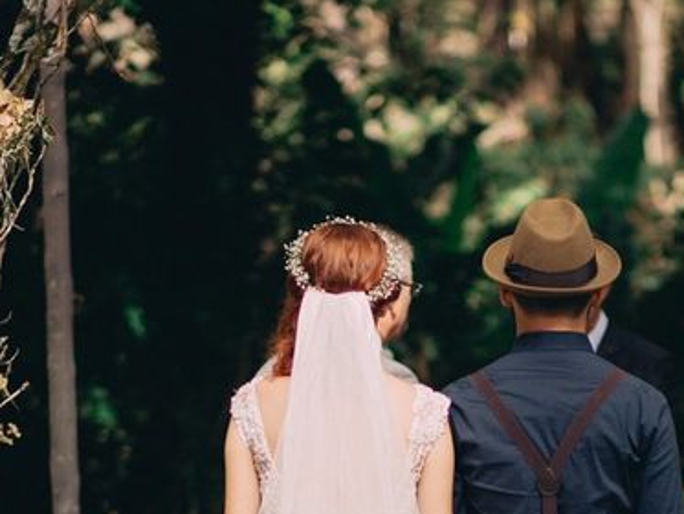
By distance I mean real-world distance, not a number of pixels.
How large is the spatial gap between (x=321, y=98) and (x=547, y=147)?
10427 millimetres

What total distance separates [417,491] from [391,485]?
0.29 ft

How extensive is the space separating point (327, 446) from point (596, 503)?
2.23ft

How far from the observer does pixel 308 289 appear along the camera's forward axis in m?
7.86

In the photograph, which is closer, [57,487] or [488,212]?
[57,487]

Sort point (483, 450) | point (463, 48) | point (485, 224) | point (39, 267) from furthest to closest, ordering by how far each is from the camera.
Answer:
point (463, 48), point (485, 224), point (39, 267), point (483, 450)

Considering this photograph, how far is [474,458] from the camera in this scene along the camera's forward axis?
7.61 meters

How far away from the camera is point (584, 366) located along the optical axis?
764cm

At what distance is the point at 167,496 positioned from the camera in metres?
15.6

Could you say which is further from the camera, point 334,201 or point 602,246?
point 334,201

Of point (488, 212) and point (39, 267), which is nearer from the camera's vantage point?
point (39, 267)

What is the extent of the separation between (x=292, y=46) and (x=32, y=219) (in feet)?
12.9

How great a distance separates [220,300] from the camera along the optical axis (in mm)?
15718

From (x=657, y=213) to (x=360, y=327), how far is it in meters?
15.1

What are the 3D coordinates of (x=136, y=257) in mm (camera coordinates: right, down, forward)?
(-1021, 4, 15333)

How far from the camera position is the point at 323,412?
7646 millimetres

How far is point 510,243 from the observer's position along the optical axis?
8.29 metres

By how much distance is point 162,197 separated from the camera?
50.6 feet

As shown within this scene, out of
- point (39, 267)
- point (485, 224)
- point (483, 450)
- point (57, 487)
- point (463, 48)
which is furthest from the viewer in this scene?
point (463, 48)

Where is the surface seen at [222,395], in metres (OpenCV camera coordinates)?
(-0.61, 0.71, 15.85)

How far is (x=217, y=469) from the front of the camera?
15883 mm

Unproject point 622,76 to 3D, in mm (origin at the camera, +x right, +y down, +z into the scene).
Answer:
(2845, -1832, 31145)

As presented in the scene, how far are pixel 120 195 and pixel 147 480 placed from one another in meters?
1.45
